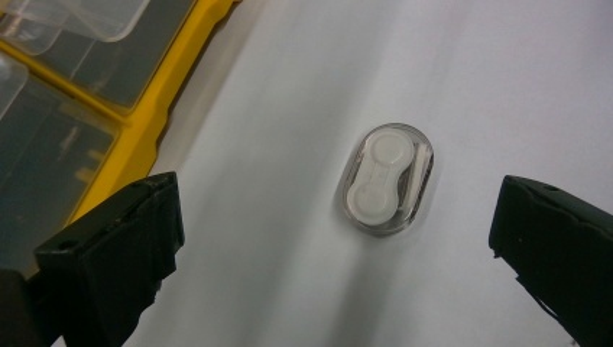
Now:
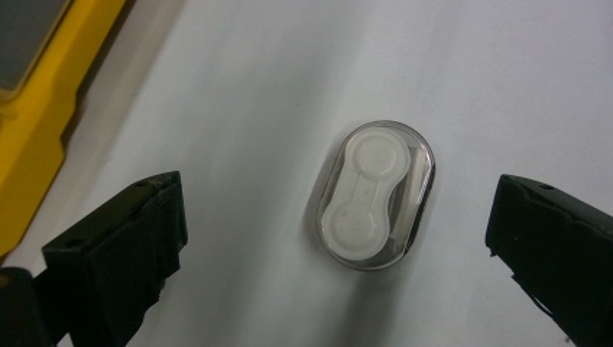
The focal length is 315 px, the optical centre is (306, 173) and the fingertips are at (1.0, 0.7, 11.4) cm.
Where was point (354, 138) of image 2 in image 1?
[372, 136]
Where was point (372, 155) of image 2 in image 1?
[385, 148]
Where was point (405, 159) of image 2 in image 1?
[410, 151]
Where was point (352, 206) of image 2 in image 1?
[370, 185]
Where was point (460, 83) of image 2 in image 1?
[456, 95]
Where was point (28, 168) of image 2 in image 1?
[135, 162]
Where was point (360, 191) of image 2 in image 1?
[376, 174]
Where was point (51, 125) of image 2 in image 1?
[151, 132]
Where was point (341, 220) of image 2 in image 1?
[362, 195]
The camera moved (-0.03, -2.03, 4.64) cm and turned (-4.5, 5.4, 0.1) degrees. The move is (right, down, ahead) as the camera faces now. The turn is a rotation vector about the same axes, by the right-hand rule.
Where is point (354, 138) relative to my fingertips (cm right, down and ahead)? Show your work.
Same point in image 1: (372, 136)
Lens distortion: small
With the camera's turn undone = (372, 136) rotated by (4.5, -5.4, -0.1) degrees = (342, 111)
Parallax in y = 111 - 138 = -27 px
Pixels from centre = 111 - 173 = -62 px
Depth = (focal length * move down - pixels from centre * move ahead) / parallax = (315 * (-2.03) - (-62) * 4.64) / (-27) = (-639.45 - (-287.68)) / (-27) = -351.77 / (-27) = 13.0 cm
Right of the camera = (x - centre x) * depth / focal length = (354 - 306) * 13.0 / 315 = 2.0 cm
Down from the camera = (y - centre y) * depth / focal length = (138 - 173) * 13.0 / 315 = -1.4 cm
Offset = (right, down, depth) - fingertips = (2.0, -1.4, 13.0) - (1.0, 0.7, 11.4) = (1.0, -2.1, 1.6) cm
If I closed now, would that point be between the fingertips? no
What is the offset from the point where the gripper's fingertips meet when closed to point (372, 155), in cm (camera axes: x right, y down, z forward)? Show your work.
Same point in image 1: (385, 148)
Lens distortion: small
With the camera's turn undone = (385, 148) rotated by (4.5, -5.4, -0.1) degrees = (355, 123)
Parallax in y = 123 - 155 = -32 px
Pixels from centre = 123 - 173 = -50 px
Depth = (focal length * move down - pixels from centre * move ahead) / parallax = (315 * (-2.03) - (-50) * 4.64) / (-32) = (-639.45 - (-232)) / (-32) = -407.45 / (-32) = 12.7 cm
Right of the camera = (x - centre x) * depth / focal length = (372 - 306) * 12.7 / 315 = 2.7 cm
Down from the camera = (y - centre y) * depth / focal length = (155 - 173) * 12.7 / 315 = -0.7 cm
Offset = (right, down, depth) - fingertips = (2.7, -0.7, 12.7) - (1.0, 0.7, 11.4) = (1.7, -1.4, 1.3) cm
If I closed now, would that point be between the fingertips? no
